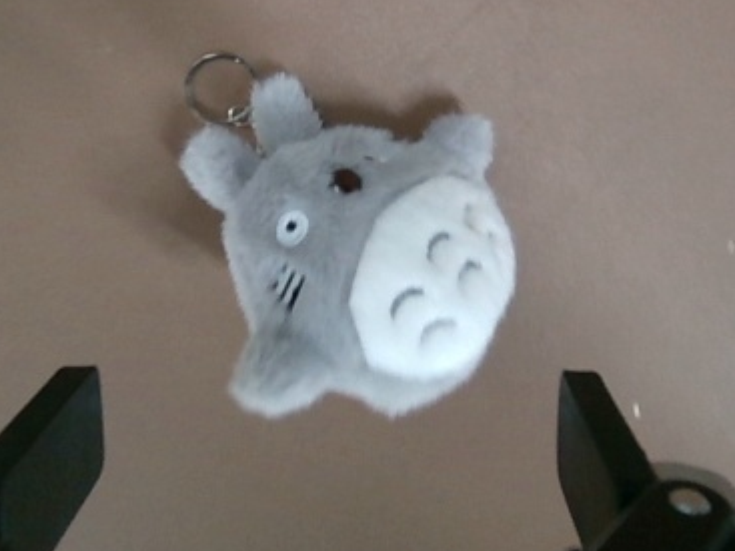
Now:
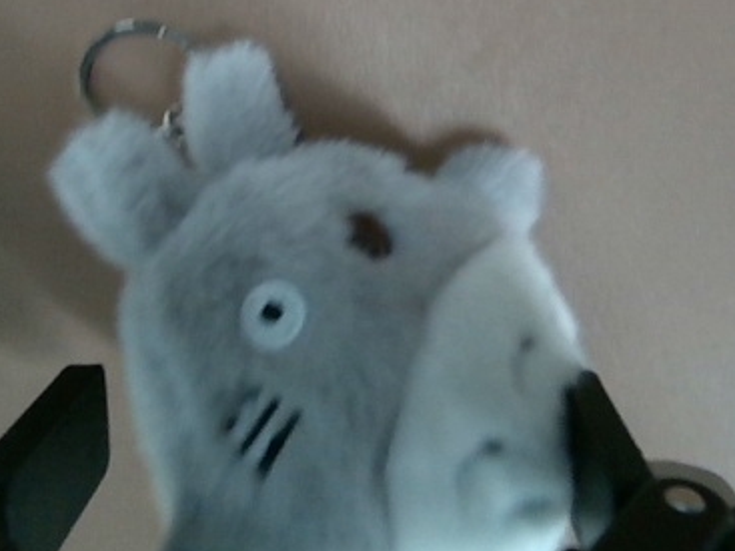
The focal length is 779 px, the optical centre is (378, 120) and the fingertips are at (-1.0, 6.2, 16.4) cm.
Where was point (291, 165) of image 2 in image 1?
[307, 144]
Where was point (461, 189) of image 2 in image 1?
[431, 146]
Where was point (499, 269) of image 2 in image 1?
[426, 194]
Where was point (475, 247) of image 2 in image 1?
[413, 183]
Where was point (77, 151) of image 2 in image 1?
[191, 150]
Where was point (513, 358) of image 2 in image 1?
[428, 243]
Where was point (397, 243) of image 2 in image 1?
[362, 184]
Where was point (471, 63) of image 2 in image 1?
[433, 64]
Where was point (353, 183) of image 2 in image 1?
[343, 151]
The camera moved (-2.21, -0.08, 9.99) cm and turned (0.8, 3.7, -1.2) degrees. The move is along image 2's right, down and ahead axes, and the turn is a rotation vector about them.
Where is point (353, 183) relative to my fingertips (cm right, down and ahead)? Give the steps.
Match in image 1: (343, 151)
Lens distortion: small
With the camera's turn undone = (343, 151) rotated by (-0.8, -3.7, 1.2) degrees = (292, 161)
Parallax in x = 292 − 353 = -61 px
Pixels from centre = 292 − 378 = -86 px
Depth = (focal length × move right − pixels from centre × move ahead) / parallax = (779 × (-2.21) − (-86) × 9.99) / (-61) = (-1721.59 − (-859.14)) / (-61) = -862.45 / (-61) = 14.1 cm
Right of the camera = (x − centre x) × depth / focal length = (353 − 378) × 14.1 / 779 = -0.5 cm
Down from the camera = (y − centre y) × depth / focal length = (183 − 120) × 14.1 / 779 = 1.1 cm
Offset = (right, down, depth) − fingertips = (-0.5, 1.1, 14.1) − (-1.0, 6.2, 16.4) = (0.5, -5.1, -2.3) cm
Between the fingers? no
